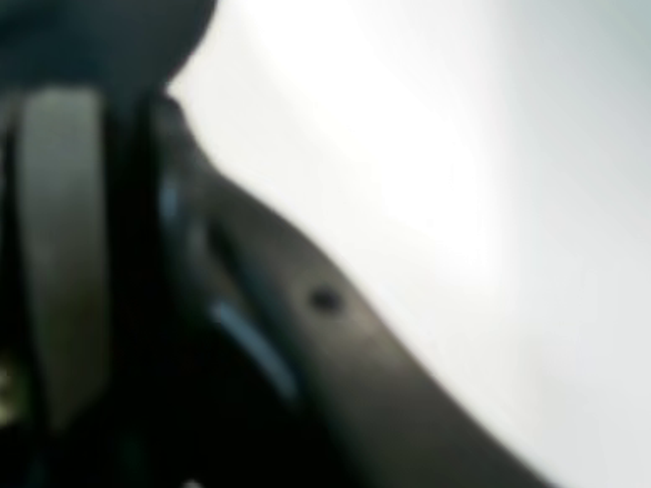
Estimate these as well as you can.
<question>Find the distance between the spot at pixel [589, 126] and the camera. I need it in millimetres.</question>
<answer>Roughly 241 mm from the viewpoint.</answer>
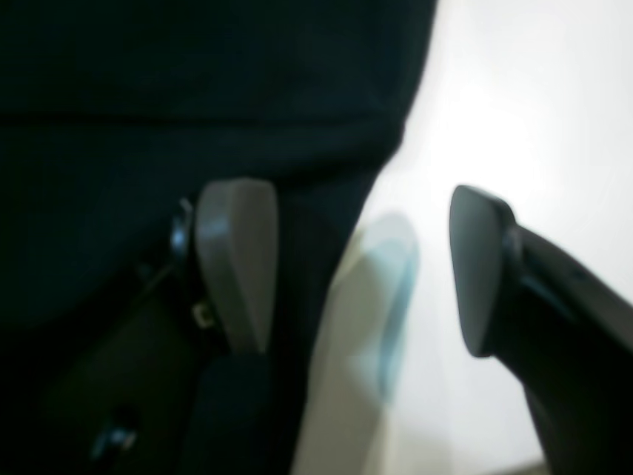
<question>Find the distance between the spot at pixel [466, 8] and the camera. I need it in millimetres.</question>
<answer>Roughly 126 mm from the viewpoint.</answer>
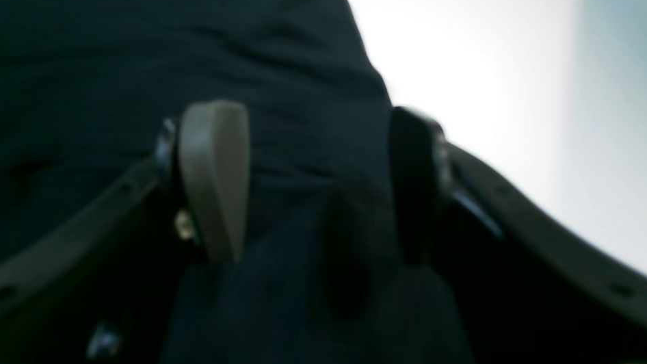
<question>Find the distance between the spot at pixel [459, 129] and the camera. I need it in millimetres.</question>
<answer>Roughly 165 mm from the viewpoint.</answer>
